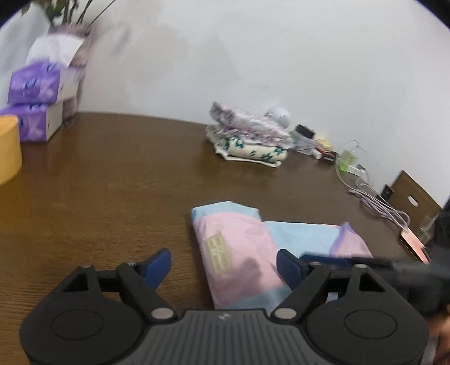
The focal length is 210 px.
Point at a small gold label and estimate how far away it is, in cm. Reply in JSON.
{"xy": [216, 246], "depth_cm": 19.8}
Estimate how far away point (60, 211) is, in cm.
19.1
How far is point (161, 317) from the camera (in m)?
0.055
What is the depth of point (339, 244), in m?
0.329
